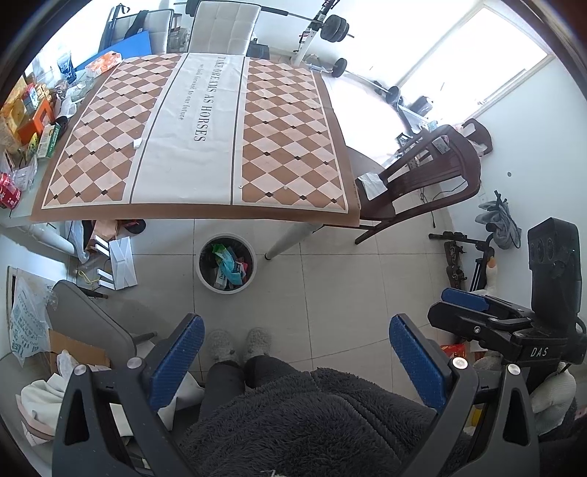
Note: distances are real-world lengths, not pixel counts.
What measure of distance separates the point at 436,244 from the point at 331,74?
2.342 metres

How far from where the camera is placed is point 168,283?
986 mm

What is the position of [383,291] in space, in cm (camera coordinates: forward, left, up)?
(144.7, -61.2, -29.1)

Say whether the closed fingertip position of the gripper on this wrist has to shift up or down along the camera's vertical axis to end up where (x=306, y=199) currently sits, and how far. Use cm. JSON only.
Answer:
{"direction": "up", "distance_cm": 15.4}

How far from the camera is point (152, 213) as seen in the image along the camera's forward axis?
1.301ft

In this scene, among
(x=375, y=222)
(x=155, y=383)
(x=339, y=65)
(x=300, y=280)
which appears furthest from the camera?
(x=339, y=65)

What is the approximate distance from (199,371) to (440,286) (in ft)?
6.484

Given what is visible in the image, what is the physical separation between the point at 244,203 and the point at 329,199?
216 mm

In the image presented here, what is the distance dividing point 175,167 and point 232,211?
0.172 m

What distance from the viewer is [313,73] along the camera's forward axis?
2.424 ft

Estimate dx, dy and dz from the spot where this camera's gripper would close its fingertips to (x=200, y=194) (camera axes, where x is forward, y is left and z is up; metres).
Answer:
(0.306, 0.200, 0.150)

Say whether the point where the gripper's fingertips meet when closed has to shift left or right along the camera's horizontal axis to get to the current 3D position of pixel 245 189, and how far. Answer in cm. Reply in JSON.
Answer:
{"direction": "left", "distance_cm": 11.0}

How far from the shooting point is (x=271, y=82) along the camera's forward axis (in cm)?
62.8

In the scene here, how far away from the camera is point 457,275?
1.680 meters

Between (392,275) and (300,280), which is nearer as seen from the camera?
(300,280)

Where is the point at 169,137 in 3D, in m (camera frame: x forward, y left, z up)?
(0.442, 0.309, 0.275)

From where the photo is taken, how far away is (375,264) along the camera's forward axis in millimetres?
1481

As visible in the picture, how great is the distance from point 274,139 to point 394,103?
113.27 inches

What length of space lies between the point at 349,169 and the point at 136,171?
569 mm

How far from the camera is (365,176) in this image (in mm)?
1085

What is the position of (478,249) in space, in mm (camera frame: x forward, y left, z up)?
(1408, -1522, -4)

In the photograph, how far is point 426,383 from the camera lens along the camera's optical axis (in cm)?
7.1

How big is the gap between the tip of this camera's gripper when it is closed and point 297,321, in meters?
1.105

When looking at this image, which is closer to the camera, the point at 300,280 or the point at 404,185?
the point at 404,185

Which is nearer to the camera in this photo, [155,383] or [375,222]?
[155,383]

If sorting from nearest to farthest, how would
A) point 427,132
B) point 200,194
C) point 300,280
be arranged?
1. point 200,194
2. point 300,280
3. point 427,132

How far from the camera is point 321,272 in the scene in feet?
4.298
